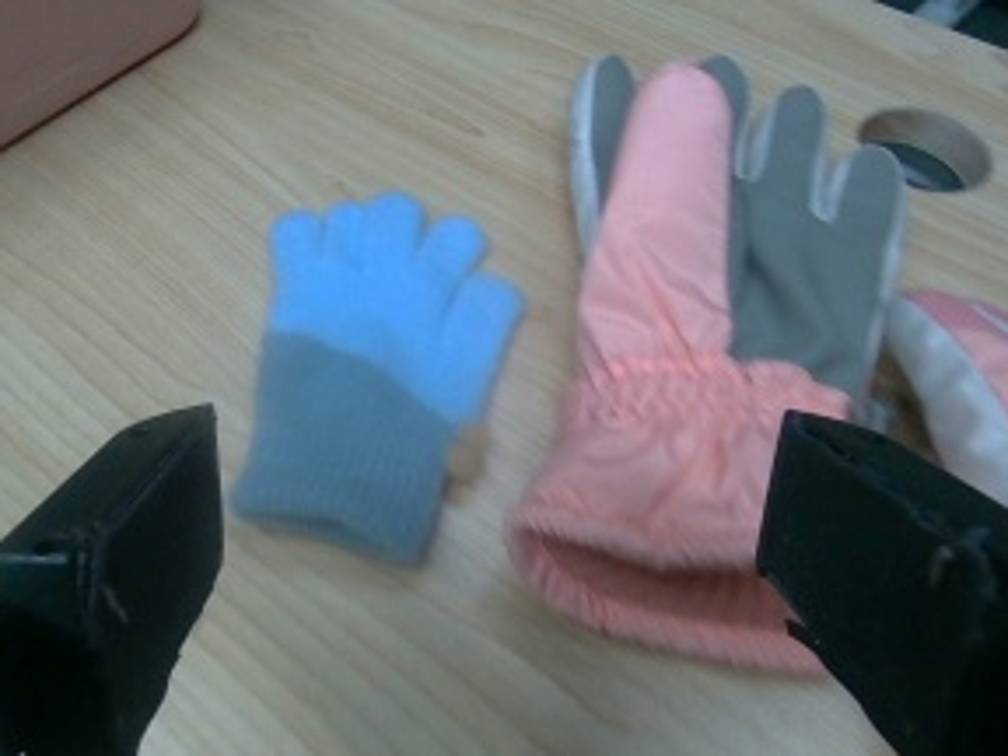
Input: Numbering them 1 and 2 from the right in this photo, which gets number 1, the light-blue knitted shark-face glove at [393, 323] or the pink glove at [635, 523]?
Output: the pink glove
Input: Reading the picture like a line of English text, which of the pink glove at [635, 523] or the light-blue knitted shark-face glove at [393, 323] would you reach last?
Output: the pink glove
